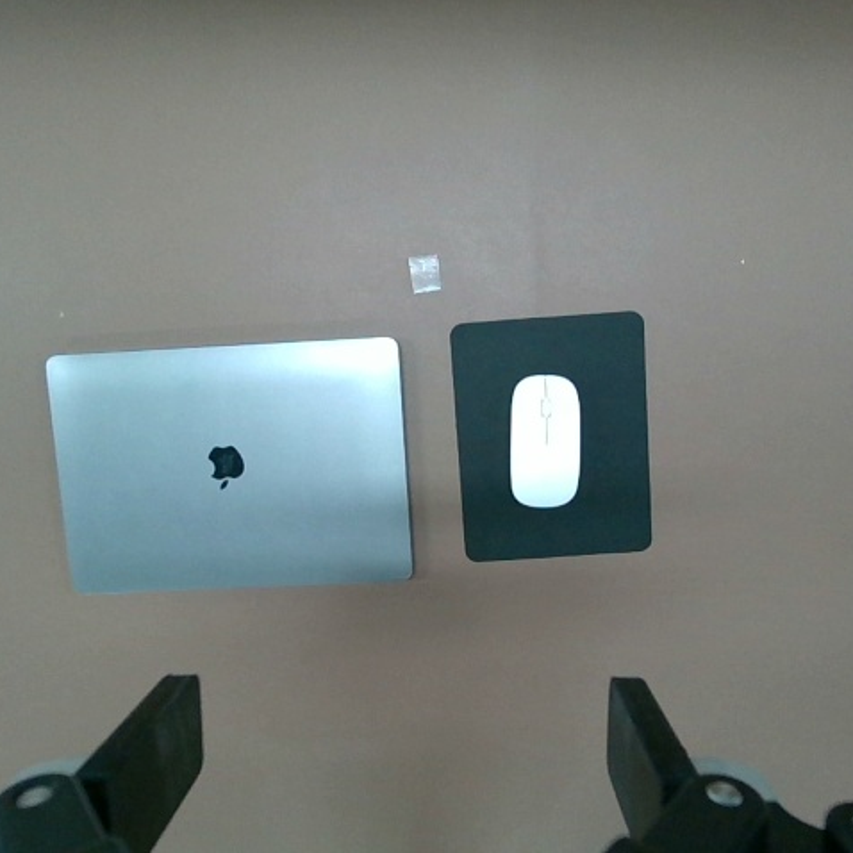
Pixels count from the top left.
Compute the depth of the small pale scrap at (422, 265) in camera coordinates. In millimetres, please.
~579 millimetres
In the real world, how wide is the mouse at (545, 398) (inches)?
~2.3 inches
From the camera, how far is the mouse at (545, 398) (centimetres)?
~59.0 centimetres
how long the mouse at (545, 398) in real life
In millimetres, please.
~114 millimetres
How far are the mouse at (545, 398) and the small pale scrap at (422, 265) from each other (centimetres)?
~15.3 centimetres
